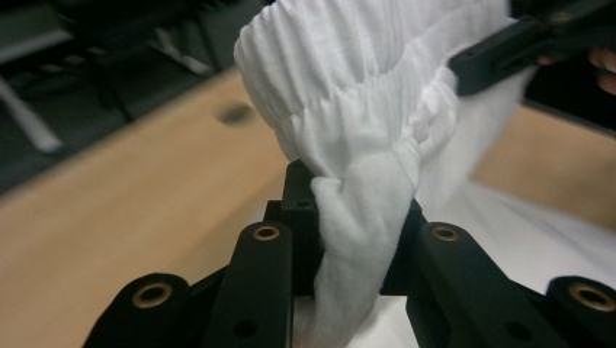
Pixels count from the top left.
the surface at (x=102, y=76) distance from lens = 116.3 centimeters
camera depth of the surface at (x=475, y=47) = 14.3 centimeters
distance to the surface at (x=188, y=183) minus distance to the surface at (x=481, y=267) = 28.8 centimeters
the surface at (x=509, y=247) camera distance = 27.7 centimeters
the surface at (x=185, y=271) depth = 27.9 centimeters
viewer distance to the surface at (x=603, y=154) = 34.1 centimeters
est. distance the surface at (x=509, y=247) to the surface at (x=603, y=154) = 18.0 centimeters
